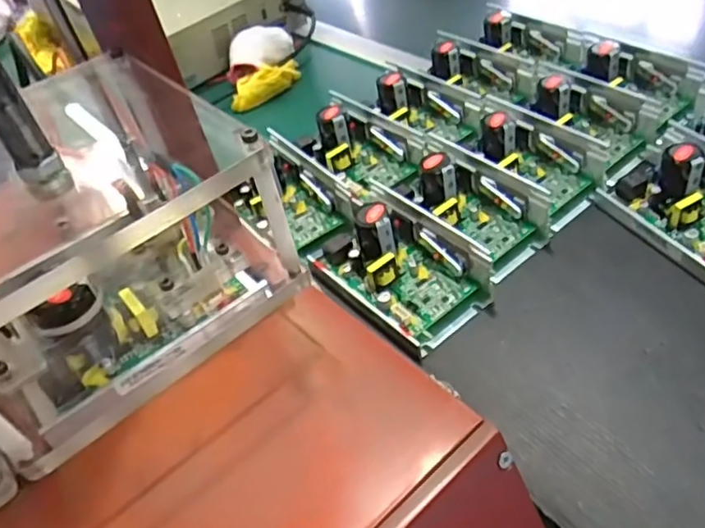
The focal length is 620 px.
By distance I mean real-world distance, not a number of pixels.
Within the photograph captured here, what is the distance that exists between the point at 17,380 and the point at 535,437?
0.279m

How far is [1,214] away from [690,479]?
0.468m

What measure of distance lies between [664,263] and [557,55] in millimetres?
291

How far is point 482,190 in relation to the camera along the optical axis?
1.611 feet

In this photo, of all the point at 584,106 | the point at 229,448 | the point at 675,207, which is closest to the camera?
the point at 229,448

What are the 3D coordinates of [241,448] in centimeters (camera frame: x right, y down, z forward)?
(-5.3, 9.0, 30.6)

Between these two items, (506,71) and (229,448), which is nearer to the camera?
(229,448)

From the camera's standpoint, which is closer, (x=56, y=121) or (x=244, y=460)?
(x=244, y=460)

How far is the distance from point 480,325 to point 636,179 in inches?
6.75

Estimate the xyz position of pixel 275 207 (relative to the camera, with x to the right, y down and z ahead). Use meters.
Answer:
(-0.035, -0.026, 0.288)

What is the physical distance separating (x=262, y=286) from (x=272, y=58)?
1.977 feet

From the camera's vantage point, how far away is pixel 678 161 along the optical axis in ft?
1.439

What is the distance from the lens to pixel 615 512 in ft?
1.082

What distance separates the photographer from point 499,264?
46.6 cm

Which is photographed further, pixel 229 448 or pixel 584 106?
pixel 584 106

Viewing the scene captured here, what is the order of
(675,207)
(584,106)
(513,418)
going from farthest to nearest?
(584,106), (675,207), (513,418)

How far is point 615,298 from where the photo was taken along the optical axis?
43.4 cm

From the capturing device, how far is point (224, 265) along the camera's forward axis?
33.5 centimetres

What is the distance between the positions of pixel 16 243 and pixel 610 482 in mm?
417

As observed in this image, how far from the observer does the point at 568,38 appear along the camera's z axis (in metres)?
0.621

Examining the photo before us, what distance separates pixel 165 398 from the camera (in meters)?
0.319

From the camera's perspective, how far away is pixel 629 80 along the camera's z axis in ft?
1.898

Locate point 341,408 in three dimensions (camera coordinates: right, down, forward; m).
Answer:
(-0.005, 0.073, 0.313)
